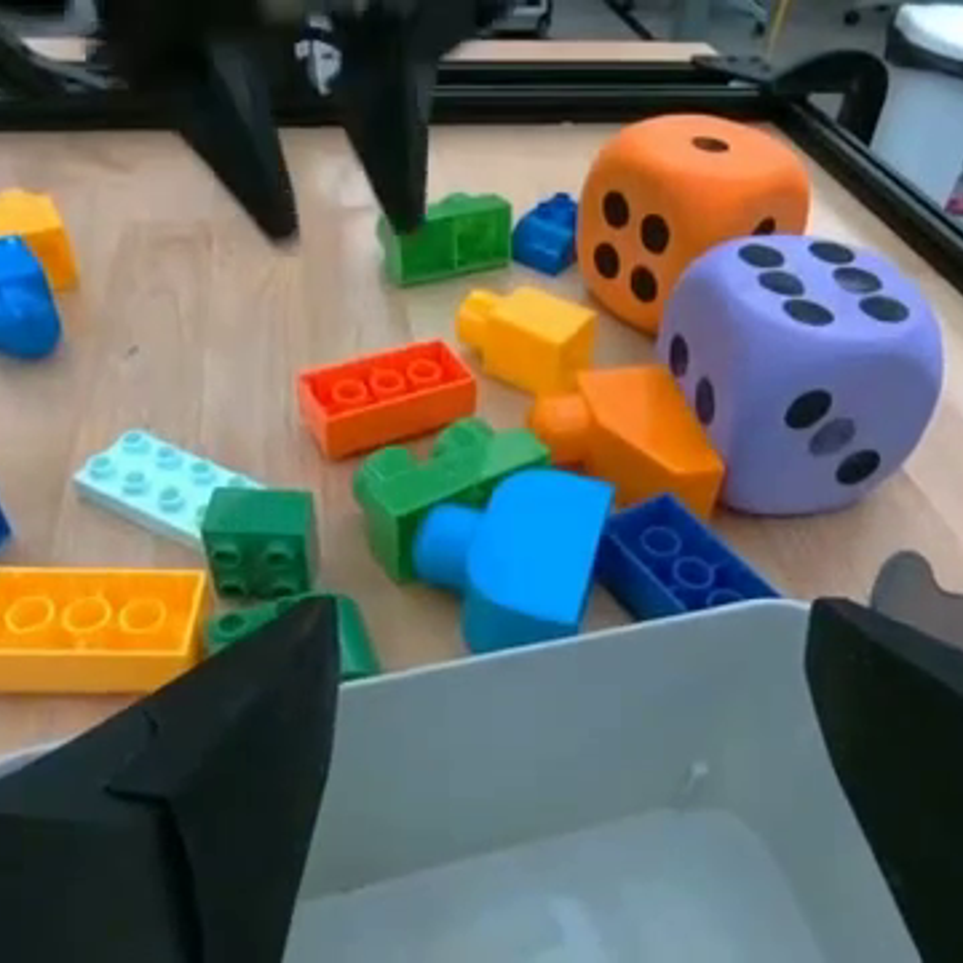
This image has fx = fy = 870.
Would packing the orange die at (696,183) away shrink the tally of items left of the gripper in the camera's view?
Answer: no
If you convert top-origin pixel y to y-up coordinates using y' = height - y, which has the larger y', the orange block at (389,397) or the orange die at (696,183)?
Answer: the orange die
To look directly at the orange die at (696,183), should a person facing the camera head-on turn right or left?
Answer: left
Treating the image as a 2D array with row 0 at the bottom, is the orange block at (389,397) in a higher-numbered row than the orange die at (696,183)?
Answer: no
